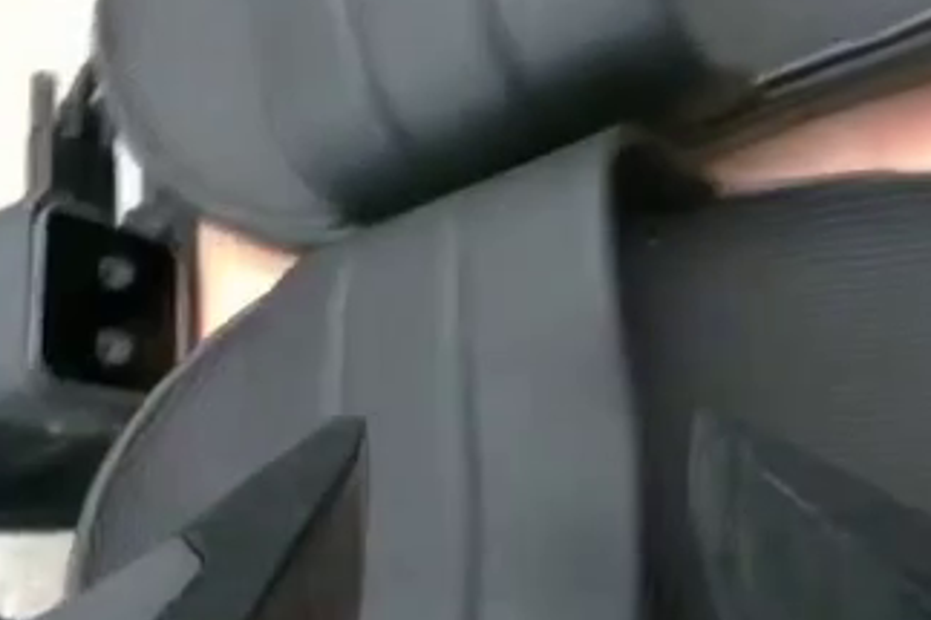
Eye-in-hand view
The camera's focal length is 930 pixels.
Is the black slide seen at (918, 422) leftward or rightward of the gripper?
Right.
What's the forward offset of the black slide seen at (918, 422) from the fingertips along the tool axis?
3.9 centimeters.
